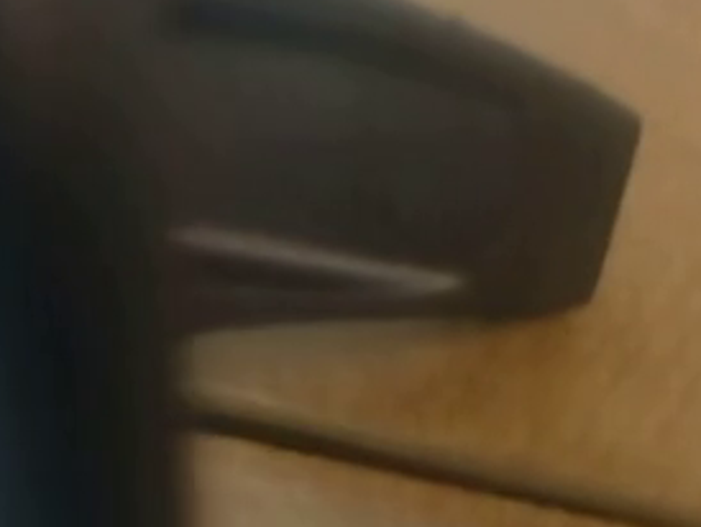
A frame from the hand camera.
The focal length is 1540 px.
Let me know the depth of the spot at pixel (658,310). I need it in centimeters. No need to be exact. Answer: 15 cm
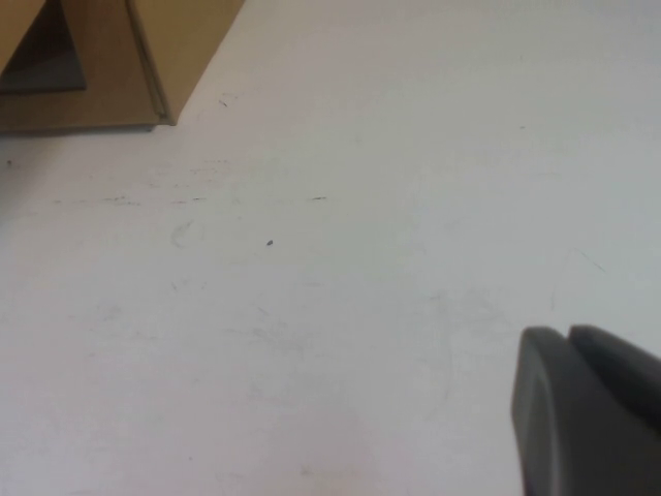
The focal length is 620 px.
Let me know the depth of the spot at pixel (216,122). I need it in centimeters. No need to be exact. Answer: 48 cm
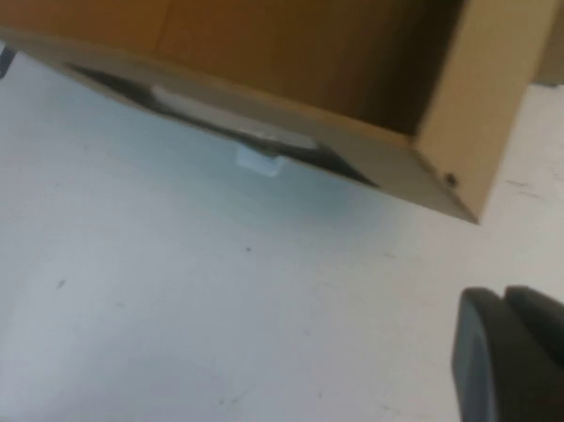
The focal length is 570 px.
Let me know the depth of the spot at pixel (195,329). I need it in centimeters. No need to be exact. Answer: 48 cm
